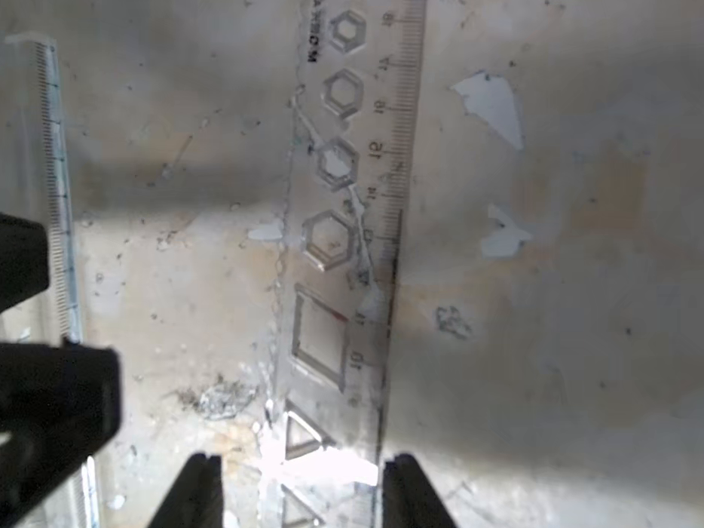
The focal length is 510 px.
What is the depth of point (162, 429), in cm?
14.6
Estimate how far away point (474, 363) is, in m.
0.125
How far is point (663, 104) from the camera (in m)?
0.115
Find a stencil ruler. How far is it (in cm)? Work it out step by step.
Pixel: (363, 18)
Endpoints: (278, 283), (392, 295)
Span in the image = sqrt((392 - 278)**2 + (295 - 283)**2) = 115 px
True span ~ 3.0 cm
Distance = focal length * true span / span in the image = 510 * 3.0 / 115 = 13.3 cm
